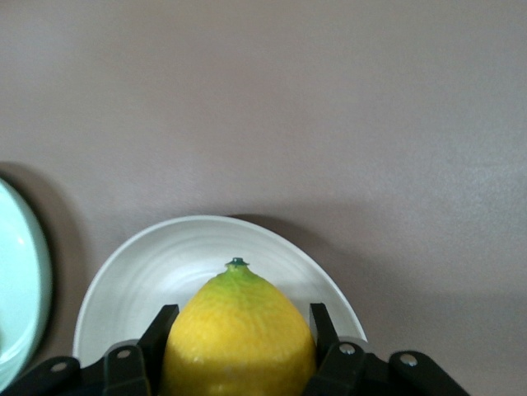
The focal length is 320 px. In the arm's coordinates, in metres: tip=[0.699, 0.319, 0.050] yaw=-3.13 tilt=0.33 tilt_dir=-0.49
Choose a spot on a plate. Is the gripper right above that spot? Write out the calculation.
Plate: at (161, 266)
Spot straight below the gripper: (244, 315)
Offset right in the picture ~ -0.073 m
Offset up in the picture ~ 0.017 m
Picture right, in the arm's axes = (cos(yaw), sin(yaw)) = (cos(-3.13), sin(-3.13)) = (-1.000, -0.012)
Picture up, in the arm's axes = (-sin(yaw), cos(yaw)) = (0.012, -1.000)
Move = offset right * picture right + offset up * picture up = -0.073 * (-1.000, -0.012) + 0.017 * (0.012, -1.000) = (0.073, -0.016) m
Target = tip + move = (0.699, 0.319) + (0.073, -0.016) = (0.772, 0.303) m
Distance to move = sqrt(0.073**2 + (-0.016)**2) = 0.075 m
Lined up (within 0.02 m)? 0.075 >= 0.02, so no
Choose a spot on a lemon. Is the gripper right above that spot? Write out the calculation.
Lemon: at (240, 340)
Spot straight below the gripper: (244, 315)
Offset right in the picture ~ 0.021 m
Offset up in the picture ~ 0.013 m (measured parallel to the ground, though from here the point appears below the landing spot)
Picture right, in the arm's axes = (cos(yaw), sin(yaw)) = (cos(-3.13), sin(-3.13)) = (-1.000, -0.012)
Picture up, in the arm's axes = (-sin(yaw), cos(yaw)) = (0.012, -1.000)
Move = offset right * picture right + offset up * picture up = 0.021 * (-1.000, -0.012) + 0.013 * (0.012, -1.000) = (-0.021, -0.013) m
Target = tip + move = (0.699, 0.319) + (-0.021, -0.013) = (0.678, 0.306) m
Distance to move = sqrt((-0.021)**2 + (-0.013)**2) = 0.025 m
Lined up (within 0.02 m)? 0.025 >= 0.02, so no
